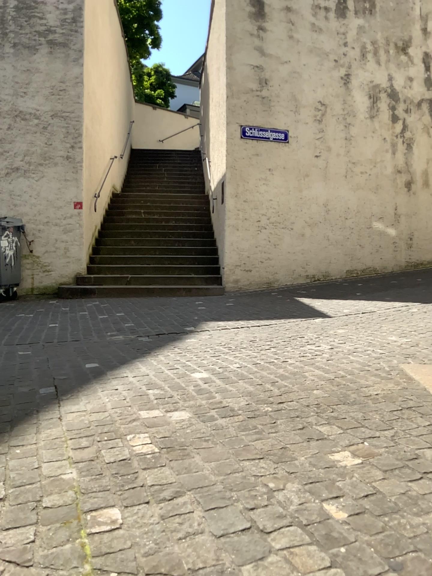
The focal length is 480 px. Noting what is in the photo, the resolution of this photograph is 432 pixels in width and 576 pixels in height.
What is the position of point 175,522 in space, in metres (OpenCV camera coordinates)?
(-0.11, 0.65, 1.31)

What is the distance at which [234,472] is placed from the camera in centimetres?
159

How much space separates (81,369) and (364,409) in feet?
5.69

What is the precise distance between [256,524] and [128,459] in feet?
1.87

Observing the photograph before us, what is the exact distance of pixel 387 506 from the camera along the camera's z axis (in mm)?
1396

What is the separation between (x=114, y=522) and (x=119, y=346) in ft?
8.40

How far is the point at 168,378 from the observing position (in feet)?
8.97

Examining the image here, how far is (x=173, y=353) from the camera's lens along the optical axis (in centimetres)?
349

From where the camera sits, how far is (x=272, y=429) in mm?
1951

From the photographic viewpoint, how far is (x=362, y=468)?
163 cm

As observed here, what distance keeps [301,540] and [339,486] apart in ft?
1.04

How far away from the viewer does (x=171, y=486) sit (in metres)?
1.50

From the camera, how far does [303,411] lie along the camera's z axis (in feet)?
7.07

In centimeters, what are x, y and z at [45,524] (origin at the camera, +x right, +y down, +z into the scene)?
(-47, 65, 130)

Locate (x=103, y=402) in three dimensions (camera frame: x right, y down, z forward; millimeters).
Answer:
(-538, 553, 2268)

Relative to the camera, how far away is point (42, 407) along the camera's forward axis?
7.20 ft
